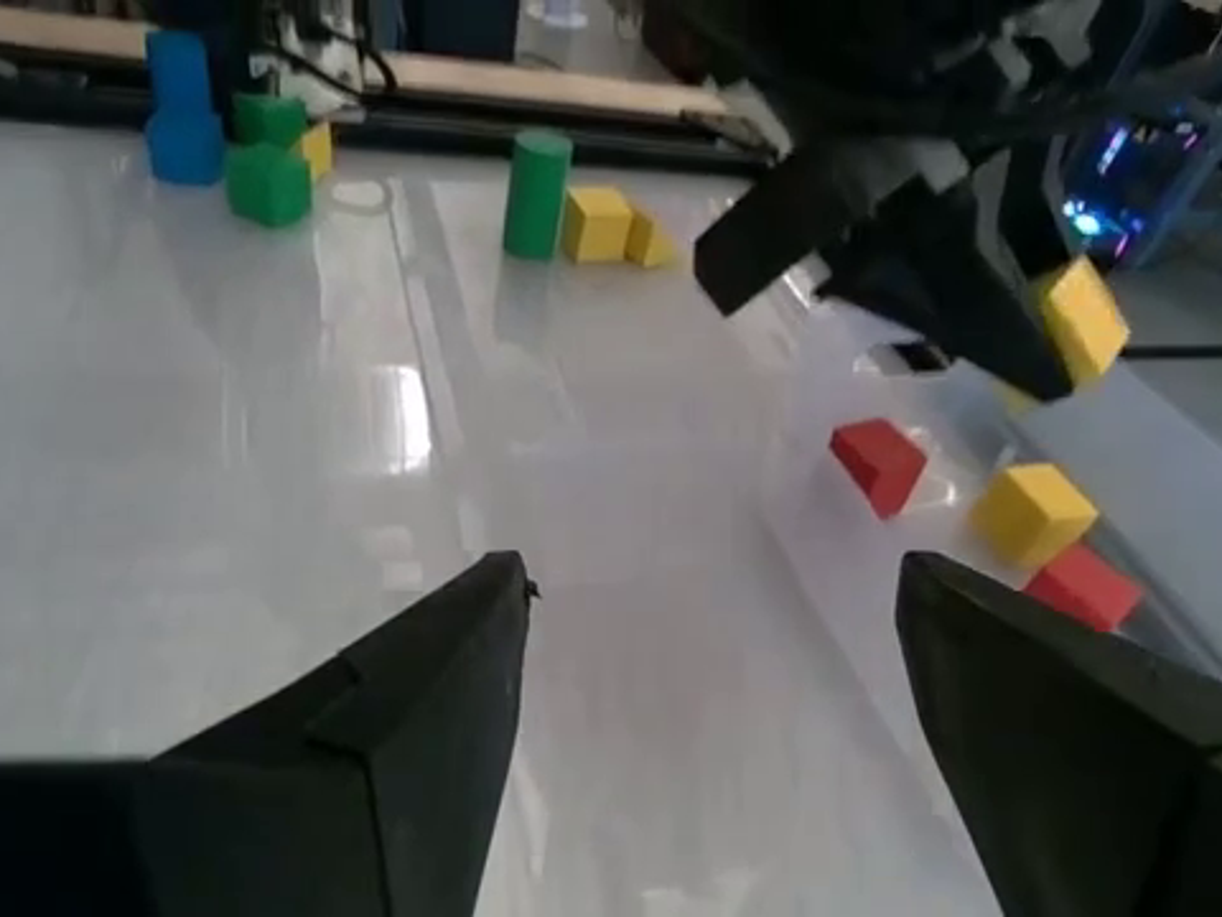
A gripper closing on the red block near (884, 459) needs an opening of about 1.1 inches.
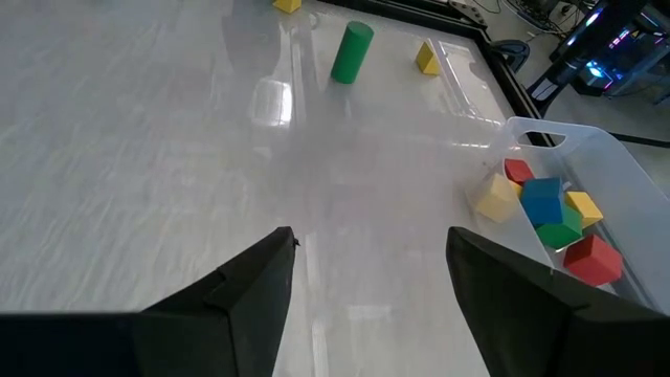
A gripper closing on the green cylinder needs an opening of about 1.1 inches.
